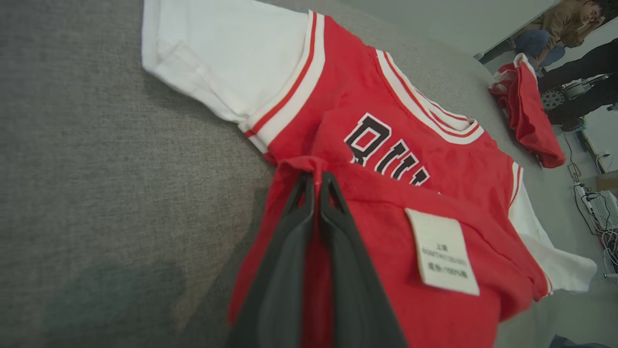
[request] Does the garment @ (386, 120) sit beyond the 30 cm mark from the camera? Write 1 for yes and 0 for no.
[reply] 0
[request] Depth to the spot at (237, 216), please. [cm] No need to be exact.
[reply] 11 cm
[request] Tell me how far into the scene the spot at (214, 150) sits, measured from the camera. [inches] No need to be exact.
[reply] 5 in
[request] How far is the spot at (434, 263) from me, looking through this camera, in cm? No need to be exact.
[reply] 8 cm
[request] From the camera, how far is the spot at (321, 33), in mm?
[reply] 187 mm
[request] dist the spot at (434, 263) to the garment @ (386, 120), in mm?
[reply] 98 mm
